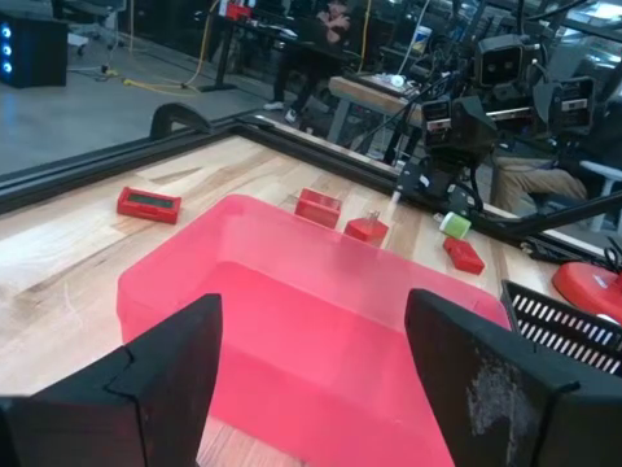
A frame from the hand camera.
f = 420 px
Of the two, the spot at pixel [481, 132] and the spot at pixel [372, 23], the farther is the spot at pixel [372, 23].
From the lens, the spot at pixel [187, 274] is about 331 millimeters away.
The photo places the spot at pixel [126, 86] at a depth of 4012 millimeters.
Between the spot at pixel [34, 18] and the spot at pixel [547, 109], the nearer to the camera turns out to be the spot at pixel [547, 109].
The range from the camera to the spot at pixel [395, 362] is 353 millimeters.
